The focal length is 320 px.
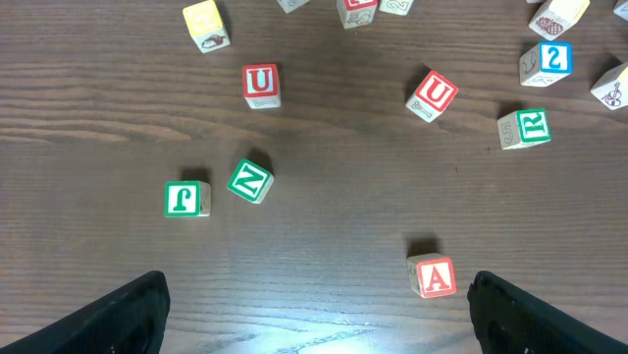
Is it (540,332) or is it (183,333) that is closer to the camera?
(540,332)

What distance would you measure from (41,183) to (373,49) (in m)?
0.346

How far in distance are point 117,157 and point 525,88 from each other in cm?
40.7

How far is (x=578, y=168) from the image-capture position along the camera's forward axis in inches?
12.16

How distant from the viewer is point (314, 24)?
1.056 ft

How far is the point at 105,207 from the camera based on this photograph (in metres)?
0.298

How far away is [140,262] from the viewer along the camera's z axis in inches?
11.54

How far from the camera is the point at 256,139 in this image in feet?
1.009

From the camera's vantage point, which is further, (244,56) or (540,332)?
(244,56)

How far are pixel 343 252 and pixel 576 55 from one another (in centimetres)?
30.9

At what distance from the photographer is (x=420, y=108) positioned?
0.297 metres

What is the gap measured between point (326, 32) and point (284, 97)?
0.262 feet

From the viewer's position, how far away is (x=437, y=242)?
29.9cm

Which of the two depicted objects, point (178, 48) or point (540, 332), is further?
point (178, 48)

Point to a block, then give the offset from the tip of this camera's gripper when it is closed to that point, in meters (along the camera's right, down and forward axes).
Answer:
[433,277], offset (0.099, 0.050, 0.171)

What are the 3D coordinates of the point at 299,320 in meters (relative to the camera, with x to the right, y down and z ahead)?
(-0.015, 0.130, 0.290)

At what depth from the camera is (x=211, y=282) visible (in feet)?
0.959

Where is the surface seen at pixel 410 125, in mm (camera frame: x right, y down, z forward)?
(92, -51, 311)
